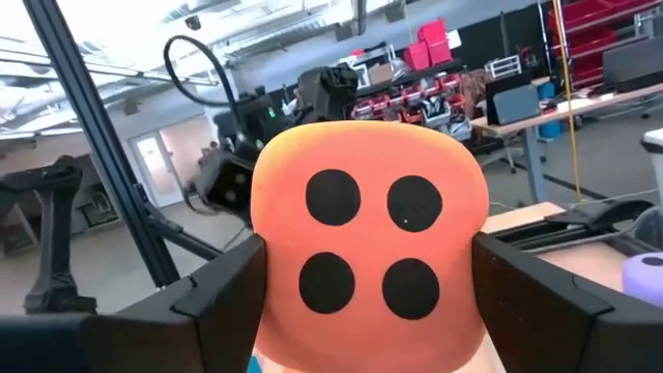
What's the distance from my viewpoint to the point at (x=408, y=81) in centimetres? Return JSON.
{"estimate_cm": 205.9}
Between the point at (x=434, y=300) and the point at (x=209, y=165), which is further from where the shot was taken? Return JSON.
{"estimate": "point at (x=209, y=165)"}
is the point at (x=448, y=279) further away than 4.1 centimeters from cam
Return JSON.
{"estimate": true}
Checking: how far is the point at (x=434, y=300) from the point at (x=448, y=279) in centimetres? Return JSON.
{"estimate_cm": 0.7}
What depth would a depth sensor at the camera report for the point at (x=505, y=201) in centimetres? Return JSON.
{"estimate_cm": 279.3}
How far does the point at (x=642, y=67) lie from the point of view of this shot in centimetres? Return JSON.
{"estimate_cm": 190.8}
Find the distance between the point at (x=172, y=341) and the camera. (Unit: centimetres) Return JSON.
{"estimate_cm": 5.3}
The point at (x=505, y=201) to the point at (x=642, y=67), how far in centimetres? Return JSON.
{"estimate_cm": 124.4}
